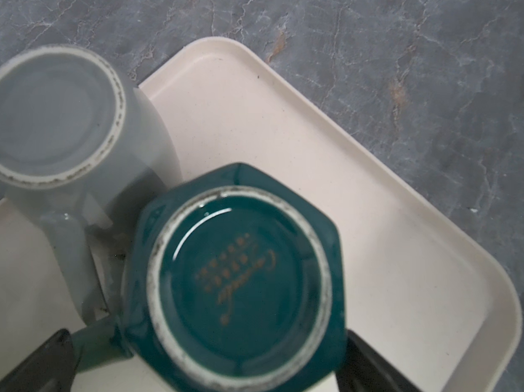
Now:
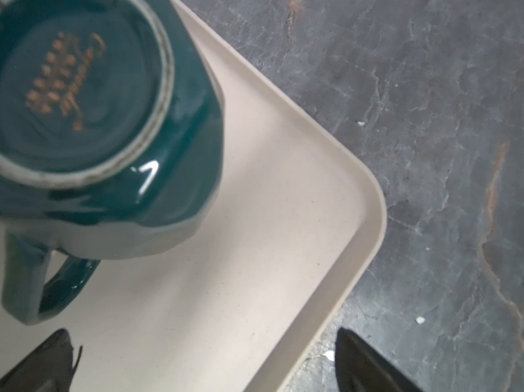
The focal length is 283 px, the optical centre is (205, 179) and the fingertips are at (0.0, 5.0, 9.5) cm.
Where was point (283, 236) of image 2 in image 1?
[409, 321]
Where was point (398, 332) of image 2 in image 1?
out of view
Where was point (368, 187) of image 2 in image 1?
[495, 277]
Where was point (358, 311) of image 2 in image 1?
out of view
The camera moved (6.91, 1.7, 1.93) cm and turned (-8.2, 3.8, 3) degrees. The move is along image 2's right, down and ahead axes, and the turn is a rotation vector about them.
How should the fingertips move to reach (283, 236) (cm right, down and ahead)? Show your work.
Match in image 1: (409, 321)
Lens distortion: small
With the camera's turn undone = (409, 321) rotated by (8.2, -3.8, -3) degrees = (377, 259)
Disparity in x = 377 − 283 = 94 px
Pixels from centre = 377 − 205 = 172 px
Depth = (focal length × move right − pixels from centre × move ahead) / disparity = (283 × 6.91 − 172 × 1.93) / 94 = (1955.53 − 331.96) / 94 = 1623.57 / 94 = 17.3 cm
Right of the camera ≈ 4.8 cm
Down from the camera ≈ 3.3 cm
Offset = (right, down, depth) − fingertips = (4.8, 3.3, 17.3) − (0.0, 5.0, 9.5) = (4.8, -1.7, 7.8) cm
Between the fingers? no
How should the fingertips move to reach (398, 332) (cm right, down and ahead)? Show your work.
Match in image 1: out of view, so can't triangulate
Estimated depth ≈ 16.8 cm
Right of the camera ≈ 11.5 cm
Down from the camera ≈ 8.5 cm
Offset = (right, down, depth) − fingertips = (11.5, 8.5, 16.8) − (0.0, 5.0, 9.5) = (11.5, 3.5, 7.3) cm
Between the fingers? no
